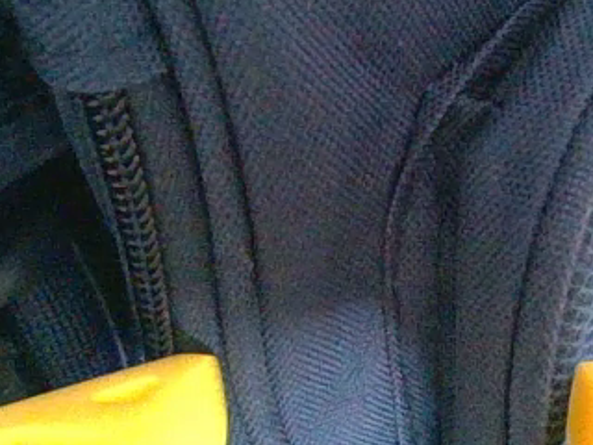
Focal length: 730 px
Relative to the camera, the spot at pixel (579, 336) sits at a depth of 3.4 inches.
Straight-line distance, the spot at pixel (201, 392) to the spot at pixel (566, 75): 2.3 inches.
The depth at the spot at pixel (517, 91) is 3.5 inches.
A string stretched from the spot at pixel (169, 175) to the spot at pixel (245, 416) would measure 1.3 inches.
The spot at pixel (245, 416) appears at a camera distance of 3.9 inches.
In the real scene, the spot at pixel (375, 221) and the spot at pixel (579, 336) are separated by 1.2 inches, point to point.
From the viewpoint of this photo, the spot at pixel (201, 392) is 3.5 inches away.
